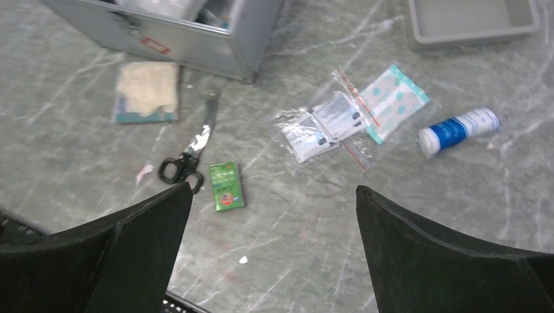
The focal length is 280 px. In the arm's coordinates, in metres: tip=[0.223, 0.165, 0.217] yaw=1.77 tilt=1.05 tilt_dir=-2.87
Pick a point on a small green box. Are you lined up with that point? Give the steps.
Small green box: pixel (225, 187)
Going straight down, the gripper lands at: (298, 200)
Gap right in the image ≈ -0.087 m
Gap up in the image ≈ 0.014 m
Image right, in the arm's axes = (cos(yaw), sin(yaw)) = (cos(1.77), sin(1.77)) = (-0.198, 0.980)
Image up, in the arm's axes = (-sin(yaw), cos(yaw)) = (-0.980, -0.198)
Move = gap right × image right + gap up × image up = -0.087 × (-0.198, 0.980) + 0.014 × (-0.980, -0.198) = (0.004, -0.088) m
Goal = tip + move = (0.223, 0.165) + (0.004, -0.088) = (0.227, 0.077) m
Length of the move = √(0.004² + (-0.088)²) = 0.088 m
Lined up (within 0.02 m)? 0.088 ≥ 0.02, so no
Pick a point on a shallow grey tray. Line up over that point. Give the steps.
Shallow grey tray: pixel (447, 23)
Going straight down, the gripper lands at: (298, 200)
Gap right in the image ≈ 0.200 m
Gap up in the image ≈ 0.232 m
Image right, in the arm's axes = (cos(yaw), sin(yaw)) = (cos(1.77), sin(1.77)) = (-0.198, 0.980)
Image up, in the arm's axes = (-sin(yaw), cos(yaw)) = (-0.980, -0.198)
Move = gap right × image right + gap up × image up = 0.200 × (-0.198, 0.980) + 0.232 × (-0.980, -0.198) = (-0.267, 0.150) m
Goal = tip + move = (0.223, 0.165) + (-0.267, 0.150) = (-0.044, 0.315) m
Length of the move = √((-0.267)² + 0.150²) = 0.306 m
Lined up before the move (within 0.02 m)? 0.306 ≥ 0.02, so no
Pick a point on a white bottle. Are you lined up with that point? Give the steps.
White bottle: pixel (443, 135)
Going straight down, the gripper lands at: (298, 200)
Gap right in the image ≈ 0.168 m
Gap up in the image ≈ 0.072 m
Image right, in the arm's axes = (cos(yaw), sin(yaw)) = (cos(1.77), sin(1.77)) = (-0.198, 0.980)
Image up, in the arm's axes = (-sin(yaw), cos(yaw)) = (-0.980, -0.198)
Move = gap right × image right + gap up × image up = 0.168 × (-0.198, 0.980) + 0.072 × (-0.980, -0.198) = (-0.104, 0.150) m
Goal = tip + move = (0.223, 0.165) + (-0.104, 0.150) = (0.119, 0.315) m
Length of the move = √((-0.104)² + 0.150²) = 0.183 m
Lined up (within 0.02 m)? 0.183 ≥ 0.02, so no
